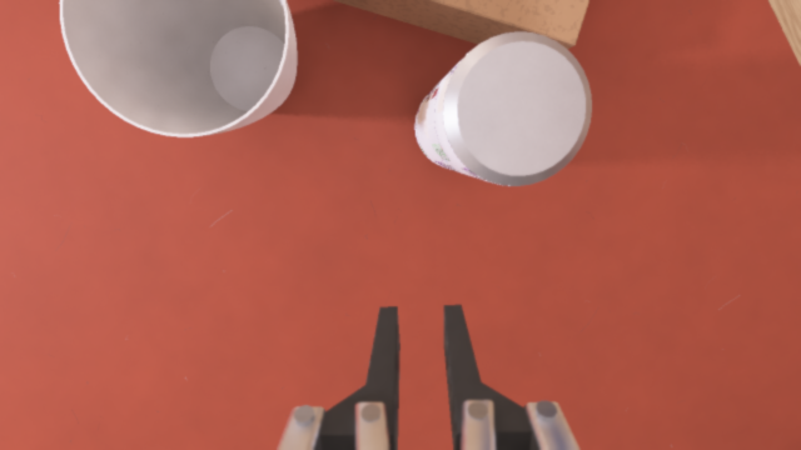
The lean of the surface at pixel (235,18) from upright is 12 deg.
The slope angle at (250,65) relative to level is 0 deg.
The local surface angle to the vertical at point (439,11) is 0 deg.
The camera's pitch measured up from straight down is 10 deg.
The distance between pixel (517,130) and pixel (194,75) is 8 inches.
